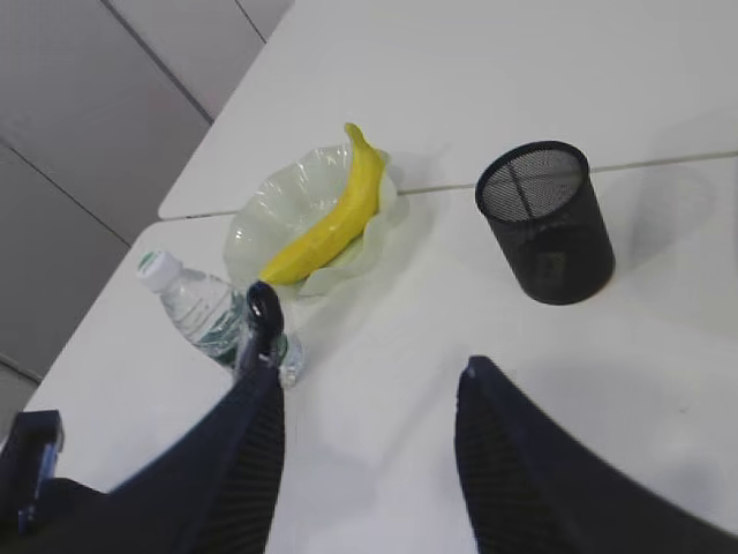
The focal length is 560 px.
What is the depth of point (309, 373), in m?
0.548
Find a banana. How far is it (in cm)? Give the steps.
Pixel: (311, 251)
Edge pixels: (295, 282), (372, 148)
Span in pixels = sqrt((372 - 295)^2 + (282 - 148)^2) = 155 px
True span: about 16.7 cm
Depth = focal length * true span / span in pixels = 560 * 16.7 / 155 = 60.3 cm
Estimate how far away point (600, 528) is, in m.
0.063
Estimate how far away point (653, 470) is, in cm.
35.5
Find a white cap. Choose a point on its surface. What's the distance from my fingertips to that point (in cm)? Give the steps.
Where the fingertips would meet: pixel (366, 374), depth: about 12.1 cm
White cap: pixel (159, 268), depth: about 45.1 cm
Ahead = object depth - fingertip depth = 45.1 - 12.1 = 33.0 cm
Right of the fingertips: about -16.7 cm
Down from the fingertips: about -1.5 cm
Total distance = sqrt(ahead^2 + right^2 + down^2) = sqrt(33.0^2 + (-16.7)^2 + (-1.5)^2) = 37.0 cm
